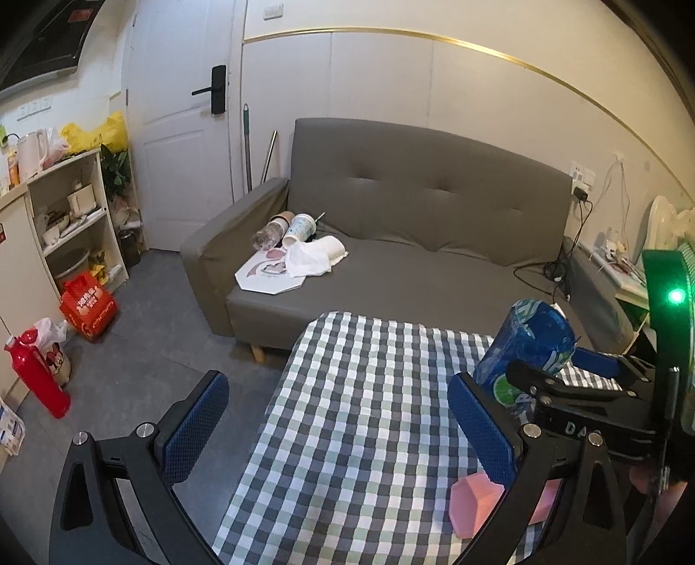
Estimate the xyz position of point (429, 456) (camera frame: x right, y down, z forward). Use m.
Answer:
(0.077, 0.133, 0.186)

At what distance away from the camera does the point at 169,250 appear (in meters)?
1.494

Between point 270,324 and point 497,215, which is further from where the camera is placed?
point 497,215

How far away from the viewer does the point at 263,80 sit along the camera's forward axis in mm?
823

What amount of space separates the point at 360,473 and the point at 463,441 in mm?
97

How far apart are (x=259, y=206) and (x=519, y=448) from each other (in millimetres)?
924

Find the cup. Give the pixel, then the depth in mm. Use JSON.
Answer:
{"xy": [526, 343], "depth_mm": 159}

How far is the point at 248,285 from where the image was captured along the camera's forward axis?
71.4 centimetres

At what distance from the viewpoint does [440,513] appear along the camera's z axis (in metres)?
0.143

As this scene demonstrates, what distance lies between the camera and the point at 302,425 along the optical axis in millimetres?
208

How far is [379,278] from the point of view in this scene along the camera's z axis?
77.5 cm

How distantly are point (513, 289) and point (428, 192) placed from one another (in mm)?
454

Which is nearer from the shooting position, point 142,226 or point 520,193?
point 520,193

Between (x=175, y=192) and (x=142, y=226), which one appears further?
(x=142, y=226)

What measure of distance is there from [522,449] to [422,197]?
96.1 cm

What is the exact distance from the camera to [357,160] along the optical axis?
0.884 metres

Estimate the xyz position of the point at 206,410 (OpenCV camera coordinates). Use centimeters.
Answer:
(-4.8, 4.1, 8.3)

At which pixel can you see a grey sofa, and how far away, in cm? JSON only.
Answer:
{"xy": [391, 244], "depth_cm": 96.1}

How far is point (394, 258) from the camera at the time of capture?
0.872m
